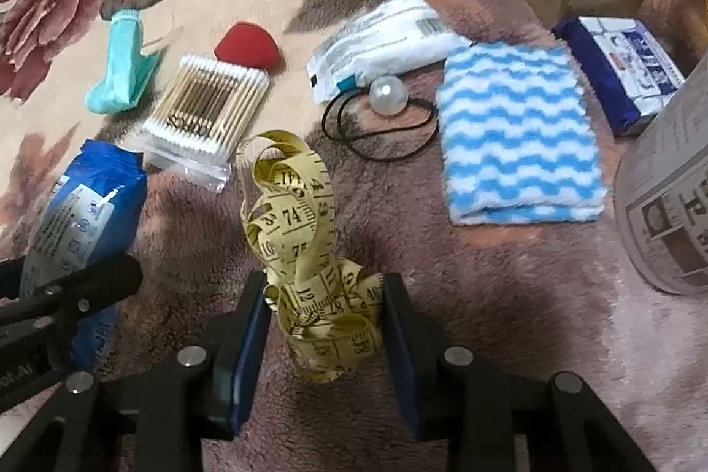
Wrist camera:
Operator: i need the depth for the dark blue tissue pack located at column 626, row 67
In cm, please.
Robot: 17.4 cm
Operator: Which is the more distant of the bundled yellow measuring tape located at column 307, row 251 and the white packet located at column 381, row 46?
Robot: The white packet
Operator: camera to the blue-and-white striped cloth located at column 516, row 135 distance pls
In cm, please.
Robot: 17.0 cm
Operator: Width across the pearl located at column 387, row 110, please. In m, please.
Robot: 0.024 m
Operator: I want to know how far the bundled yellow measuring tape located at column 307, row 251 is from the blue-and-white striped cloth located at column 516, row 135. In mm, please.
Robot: 129 mm
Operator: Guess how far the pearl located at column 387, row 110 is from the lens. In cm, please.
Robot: 21.7 cm
